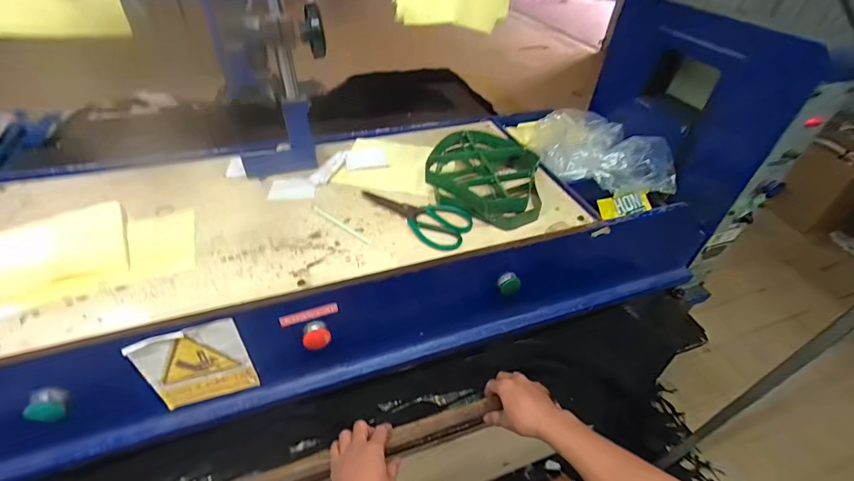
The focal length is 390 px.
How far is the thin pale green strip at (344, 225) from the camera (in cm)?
65.8
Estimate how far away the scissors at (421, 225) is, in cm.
67.8
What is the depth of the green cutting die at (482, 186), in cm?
71.4
